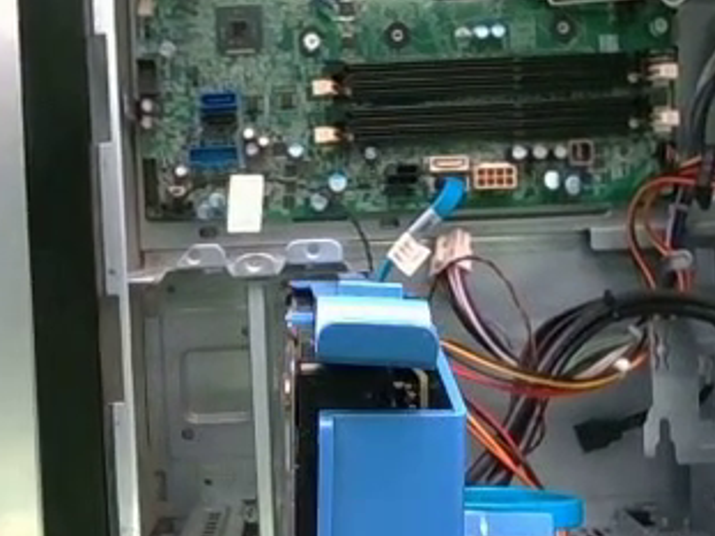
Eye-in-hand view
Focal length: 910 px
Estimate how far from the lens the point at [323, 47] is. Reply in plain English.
Measured from the camera, the point at [323, 47] is 0.408 meters away.
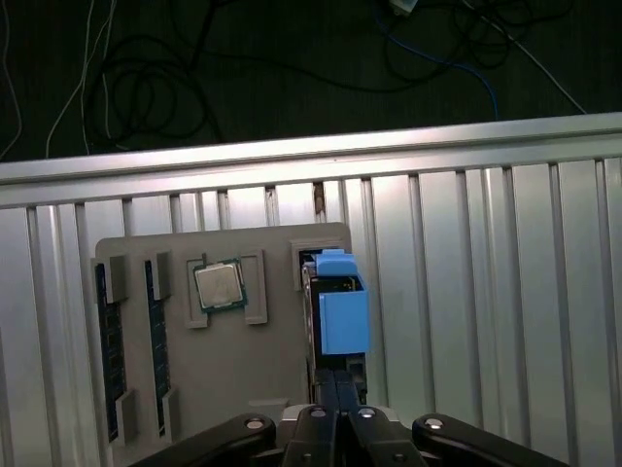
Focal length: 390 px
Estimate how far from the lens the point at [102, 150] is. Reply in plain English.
Measured from the camera, the point at [102, 150] is 1.136 meters away.
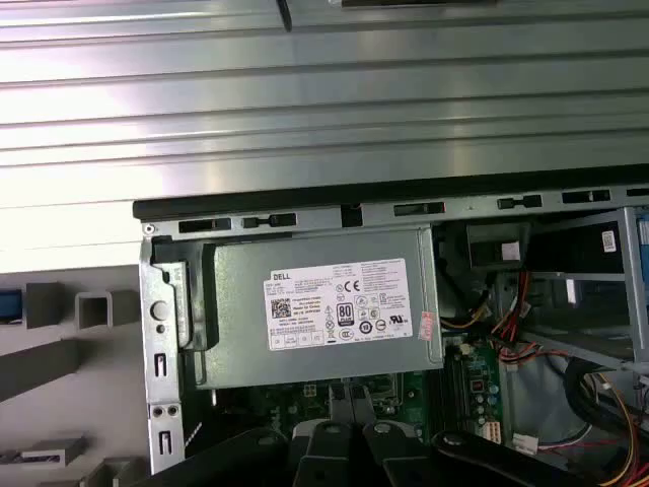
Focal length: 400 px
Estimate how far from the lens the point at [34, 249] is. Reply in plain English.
Measured from the camera, the point at [34, 249] is 0.370 meters away.
